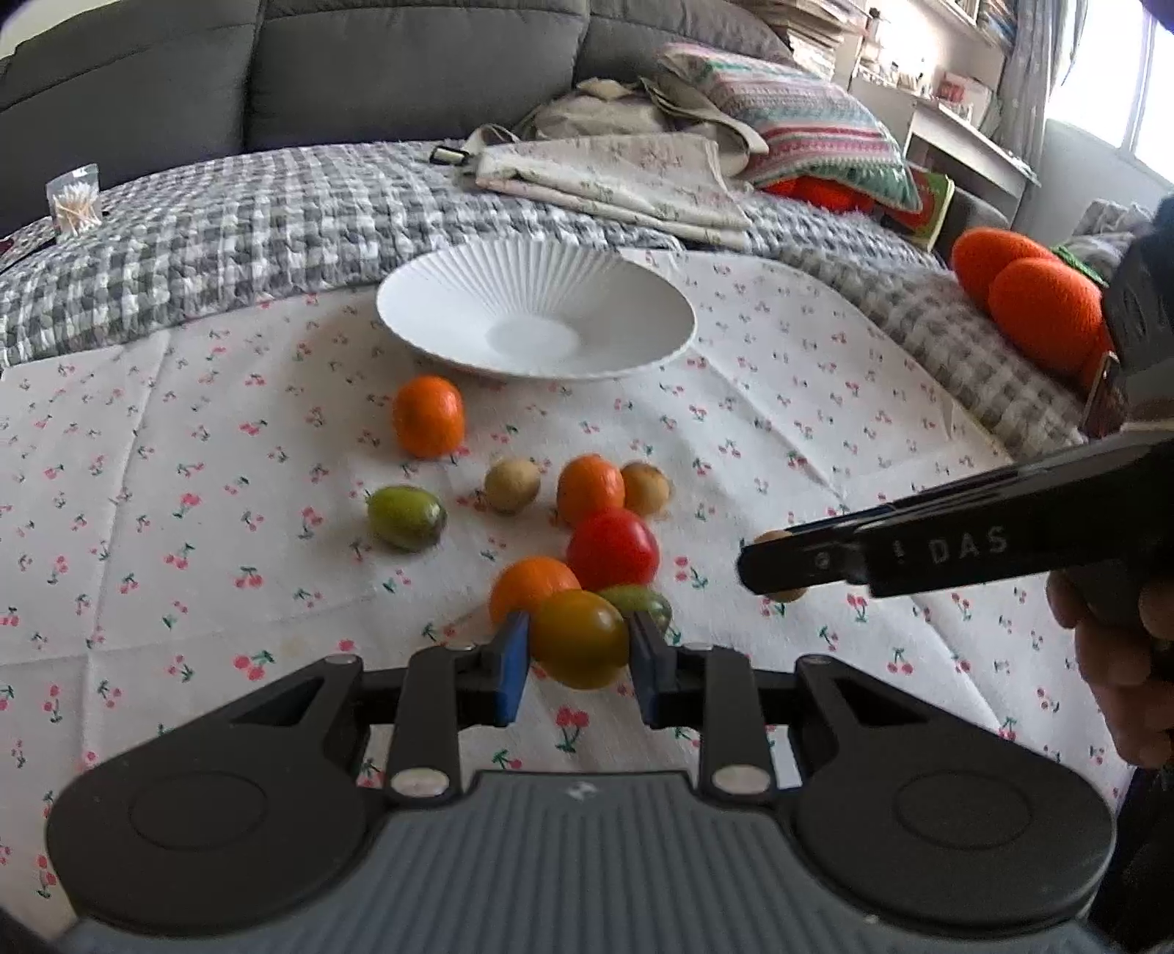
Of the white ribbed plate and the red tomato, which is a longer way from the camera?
That's the white ribbed plate.

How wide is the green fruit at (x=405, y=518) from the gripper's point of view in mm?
That'd be about 35 millimeters.

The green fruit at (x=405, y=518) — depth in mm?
Close to 226 millimeters.

